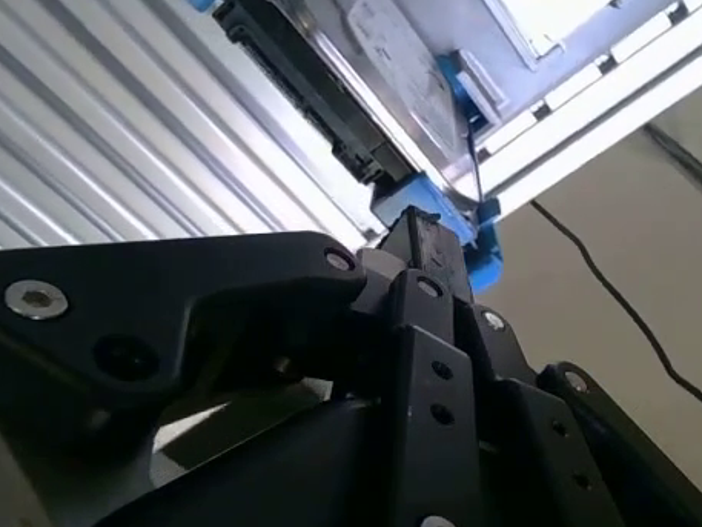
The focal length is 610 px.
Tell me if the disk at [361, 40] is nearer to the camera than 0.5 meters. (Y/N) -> Y.
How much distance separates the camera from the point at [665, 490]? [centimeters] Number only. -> 8.6
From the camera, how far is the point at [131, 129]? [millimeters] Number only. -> 340
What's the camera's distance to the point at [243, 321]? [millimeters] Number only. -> 93
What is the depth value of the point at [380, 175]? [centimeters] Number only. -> 17.7
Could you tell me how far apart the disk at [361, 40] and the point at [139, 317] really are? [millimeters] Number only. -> 141
